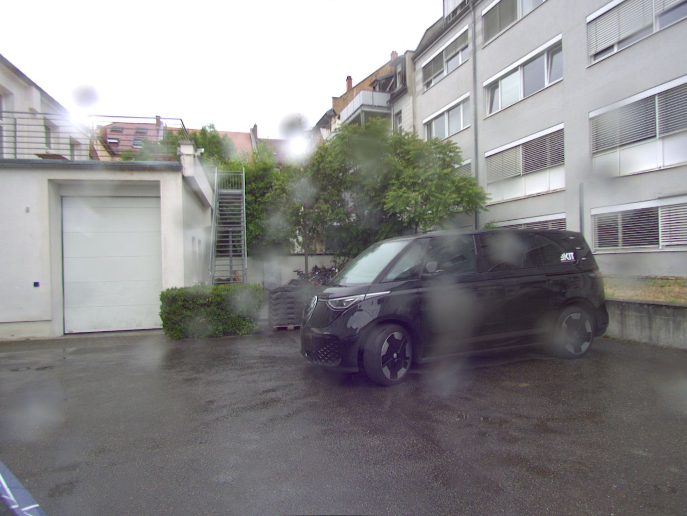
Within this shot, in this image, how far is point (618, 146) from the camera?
13.3 metres

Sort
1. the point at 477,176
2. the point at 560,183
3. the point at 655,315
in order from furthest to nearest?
the point at 477,176 → the point at 560,183 → the point at 655,315

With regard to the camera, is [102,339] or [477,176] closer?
[102,339]

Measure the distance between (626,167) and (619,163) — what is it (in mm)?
278

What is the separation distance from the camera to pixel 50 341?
9680 mm

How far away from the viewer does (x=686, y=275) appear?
11488 millimetres

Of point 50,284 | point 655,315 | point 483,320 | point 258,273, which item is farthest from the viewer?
point 258,273

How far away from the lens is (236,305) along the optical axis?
8771 millimetres

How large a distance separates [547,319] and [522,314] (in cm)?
40

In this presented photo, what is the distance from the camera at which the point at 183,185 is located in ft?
35.5

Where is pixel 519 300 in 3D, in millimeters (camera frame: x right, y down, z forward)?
(2368, 551, 5827)

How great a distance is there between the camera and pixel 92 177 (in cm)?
998

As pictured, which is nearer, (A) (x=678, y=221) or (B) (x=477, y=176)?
(A) (x=678, y=221)

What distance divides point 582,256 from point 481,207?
9792mm

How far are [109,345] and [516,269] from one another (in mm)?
9515

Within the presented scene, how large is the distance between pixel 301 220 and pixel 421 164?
537cm

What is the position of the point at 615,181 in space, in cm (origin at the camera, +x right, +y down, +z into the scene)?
(834, -229, 1333)

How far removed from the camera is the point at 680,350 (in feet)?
21.2

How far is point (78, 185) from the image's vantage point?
1045cm

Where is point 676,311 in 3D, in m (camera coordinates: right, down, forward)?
(5.00, 0.78, 6.55)

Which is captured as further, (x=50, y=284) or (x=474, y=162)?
(x=474, y=162)

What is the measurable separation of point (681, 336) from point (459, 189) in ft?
35.0

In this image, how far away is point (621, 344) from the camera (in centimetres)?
720
